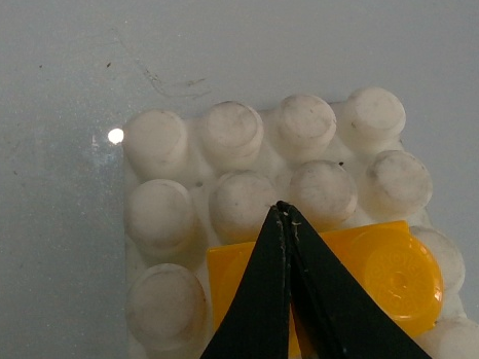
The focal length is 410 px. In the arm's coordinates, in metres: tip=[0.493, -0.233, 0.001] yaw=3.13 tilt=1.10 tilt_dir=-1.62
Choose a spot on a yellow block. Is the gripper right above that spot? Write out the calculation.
Yellow block: at (400, 273)
Spot straight below the gripper: (250, 248)
Error right in the image ≈ 0.031 m
Error up in the image ≈ -0.015 m
Image right, in the arm's axes = (cos(yaw), sin(yaw)) = (cos(3.13), sin(3.13)) = (-1.000, 0.012)
Image up, in the arm's axes = (-sin(yaw), cos(yaw)) = (-0.012, -1.000)
Move = error right * image right + error up * image up = 0.031 * (-1.000, 0.012) + (-0.015) * (-0.012, -1.000) = (-0.031, 0.015) m
New position = tip + move = (0.493, -0.233) + (-0.031, 0.015) = (0.462, -0.218) m
Distance to move = sqrt((-0.031)^2 + 0.015^2) = 0.034 m
Lined up (within 0.02 m)? 0.034 >= 0.02, so no
